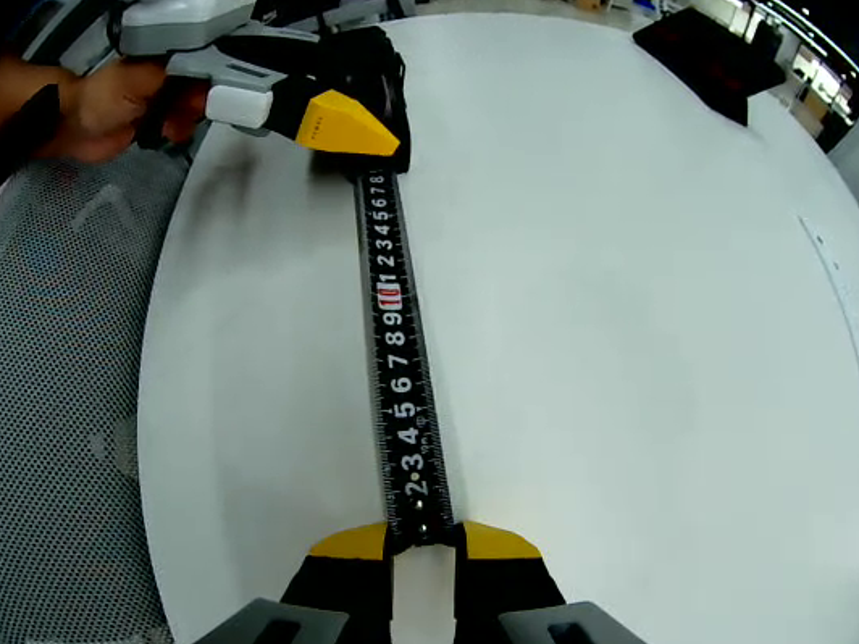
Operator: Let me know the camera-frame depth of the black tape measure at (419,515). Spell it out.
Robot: Ten centimetres
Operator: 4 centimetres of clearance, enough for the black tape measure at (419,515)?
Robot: Yep
